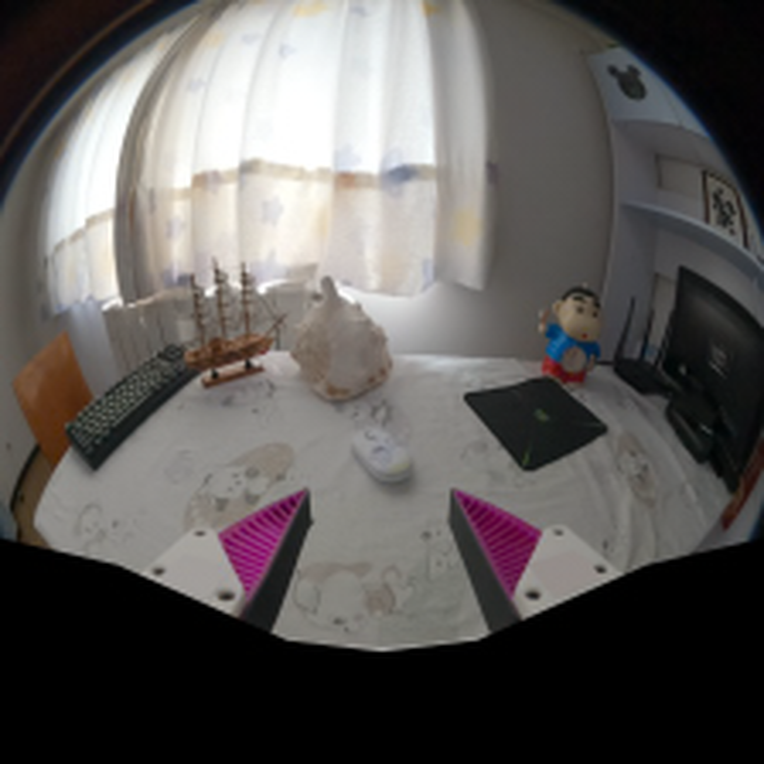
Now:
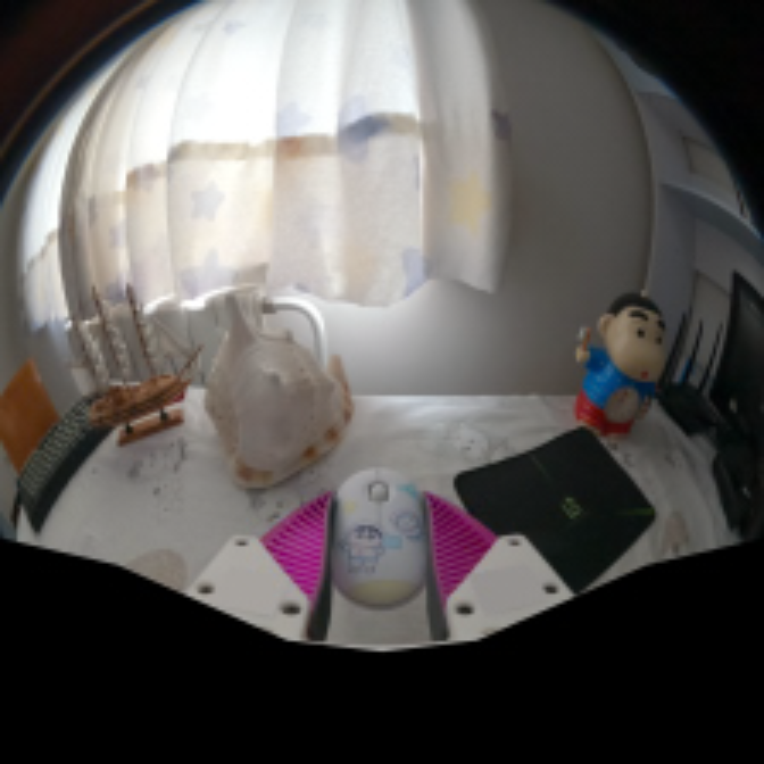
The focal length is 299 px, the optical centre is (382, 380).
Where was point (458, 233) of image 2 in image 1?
[458, 248]
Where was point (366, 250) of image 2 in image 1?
[399, 258]
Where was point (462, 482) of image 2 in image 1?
[468, 397]
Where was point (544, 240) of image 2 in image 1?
[519, 253]
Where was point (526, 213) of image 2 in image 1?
[507, 233]
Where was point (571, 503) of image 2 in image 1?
[540, 413]
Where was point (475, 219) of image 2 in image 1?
[470, 239]
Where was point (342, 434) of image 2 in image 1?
[388, 374]
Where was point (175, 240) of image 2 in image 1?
[245, 238]
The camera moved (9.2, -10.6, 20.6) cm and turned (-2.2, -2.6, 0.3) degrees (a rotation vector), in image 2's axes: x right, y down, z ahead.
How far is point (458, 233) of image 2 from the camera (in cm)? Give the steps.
In image 1: (458, 248)
Lens distortion: too large to triangulate
Estimated depth: about 50.9 cm
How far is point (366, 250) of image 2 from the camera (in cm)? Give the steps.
In image 1: (399, 258)
Lens distortion: too large to triangulate
Estimated depth: about 43.8 cm
